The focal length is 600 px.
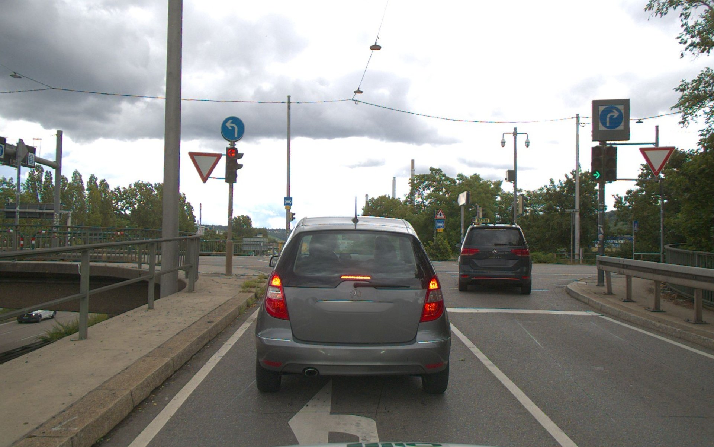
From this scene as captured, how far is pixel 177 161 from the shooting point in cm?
1150

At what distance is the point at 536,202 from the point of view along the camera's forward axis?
59.5 meters

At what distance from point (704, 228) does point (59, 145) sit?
39.2 m

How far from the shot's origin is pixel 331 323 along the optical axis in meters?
5.07

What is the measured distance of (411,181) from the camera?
76729 mm

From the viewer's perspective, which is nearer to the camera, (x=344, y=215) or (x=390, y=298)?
(x=390, y=298)

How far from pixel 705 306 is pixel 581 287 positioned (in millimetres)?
3839

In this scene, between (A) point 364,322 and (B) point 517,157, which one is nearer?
(A) point 364,322

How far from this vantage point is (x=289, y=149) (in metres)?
46.4

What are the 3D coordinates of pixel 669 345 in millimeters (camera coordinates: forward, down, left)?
(8051, 1601, -4105)

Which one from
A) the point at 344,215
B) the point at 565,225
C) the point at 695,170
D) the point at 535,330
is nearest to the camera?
the point at 344,215

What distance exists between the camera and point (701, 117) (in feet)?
67.9

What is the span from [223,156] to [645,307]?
1012cm

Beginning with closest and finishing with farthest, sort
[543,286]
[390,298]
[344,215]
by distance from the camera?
[390,298]
[344,215]
[543,286]

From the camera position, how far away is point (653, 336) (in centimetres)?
877

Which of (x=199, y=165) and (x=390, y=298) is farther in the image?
(x=199, y=165)

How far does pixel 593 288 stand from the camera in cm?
1440

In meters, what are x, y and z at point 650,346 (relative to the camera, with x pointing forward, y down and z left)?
(7.98, 1.60, -3.83)

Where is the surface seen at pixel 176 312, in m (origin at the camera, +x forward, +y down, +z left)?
(8.78, 1.29, 2.73)

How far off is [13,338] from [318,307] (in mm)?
51181

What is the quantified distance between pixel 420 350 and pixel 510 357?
2.61 metres

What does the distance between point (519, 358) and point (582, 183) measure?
45647mm

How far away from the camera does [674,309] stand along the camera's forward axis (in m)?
10.7
